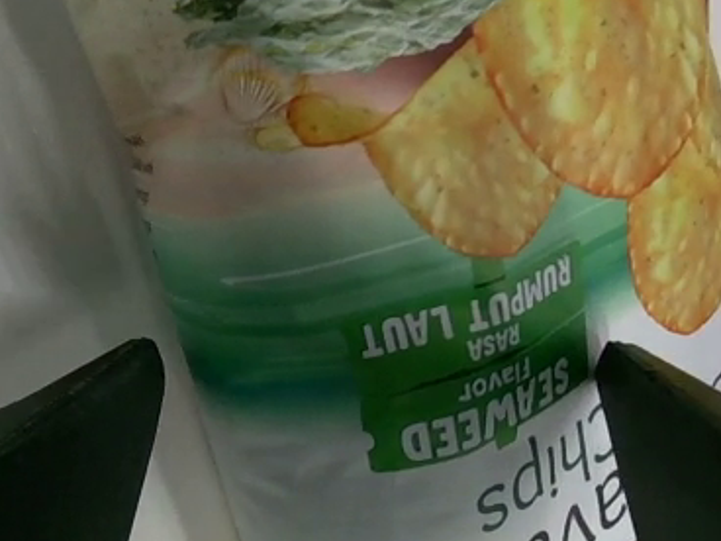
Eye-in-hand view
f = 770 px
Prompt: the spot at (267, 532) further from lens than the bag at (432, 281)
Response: yes

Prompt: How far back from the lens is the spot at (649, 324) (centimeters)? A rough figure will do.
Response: 16 centimeters from the camera.

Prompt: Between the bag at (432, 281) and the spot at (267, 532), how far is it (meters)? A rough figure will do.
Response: Roughly 0.06 meters.

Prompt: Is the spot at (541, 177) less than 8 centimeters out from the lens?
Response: no

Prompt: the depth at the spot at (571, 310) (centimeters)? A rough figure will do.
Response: I'd estimate 14 centimeters.

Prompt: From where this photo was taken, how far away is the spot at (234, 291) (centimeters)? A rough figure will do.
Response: Estimated at 13 centimeters.

